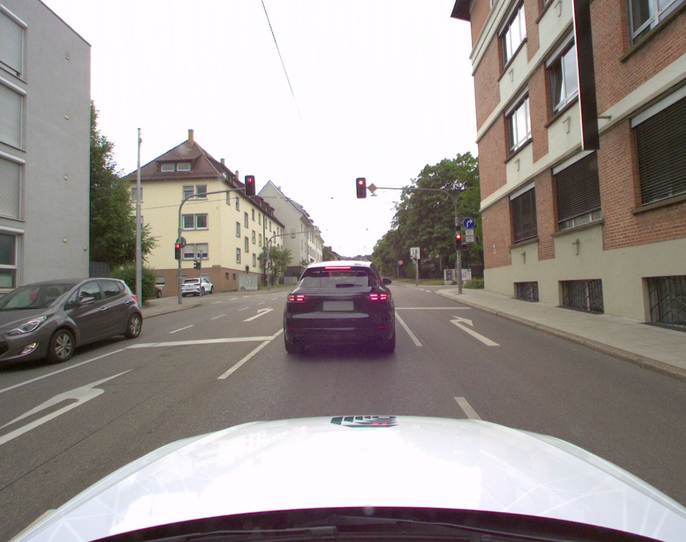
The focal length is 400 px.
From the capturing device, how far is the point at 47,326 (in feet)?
25.8

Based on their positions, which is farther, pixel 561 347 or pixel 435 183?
pixel 435 183

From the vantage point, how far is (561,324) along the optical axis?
362 inches

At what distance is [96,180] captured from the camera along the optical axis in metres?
21.8

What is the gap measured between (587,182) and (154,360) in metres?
11.8

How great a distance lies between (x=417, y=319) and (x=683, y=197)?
6694mm

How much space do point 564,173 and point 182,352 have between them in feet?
39.5

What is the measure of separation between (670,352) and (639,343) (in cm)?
86

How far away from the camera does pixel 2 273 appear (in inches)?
603

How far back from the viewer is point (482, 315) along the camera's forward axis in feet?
40.8

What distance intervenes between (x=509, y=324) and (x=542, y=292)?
4.68 metres

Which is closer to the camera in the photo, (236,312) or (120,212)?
(236,312)

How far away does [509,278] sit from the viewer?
56.4ft

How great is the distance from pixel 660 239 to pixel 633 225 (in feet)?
2.94

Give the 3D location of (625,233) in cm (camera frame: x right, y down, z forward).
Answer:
(688, -89, 944)

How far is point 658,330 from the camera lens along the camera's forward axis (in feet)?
25.5

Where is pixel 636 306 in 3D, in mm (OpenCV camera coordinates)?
(6906, 816, 9163)

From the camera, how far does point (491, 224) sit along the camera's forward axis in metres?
19.3

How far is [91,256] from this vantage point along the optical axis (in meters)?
20.9

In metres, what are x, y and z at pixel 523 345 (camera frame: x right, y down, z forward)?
(3.44, 1.41, 7.50)

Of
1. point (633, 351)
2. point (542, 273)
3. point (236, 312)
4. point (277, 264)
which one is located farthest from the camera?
point (277, 264)

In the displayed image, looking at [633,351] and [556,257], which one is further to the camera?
[556,257]

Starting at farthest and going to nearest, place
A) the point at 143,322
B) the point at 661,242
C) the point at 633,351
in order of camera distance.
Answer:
the point at 143,322
the point at 661,242
the point at 633,351
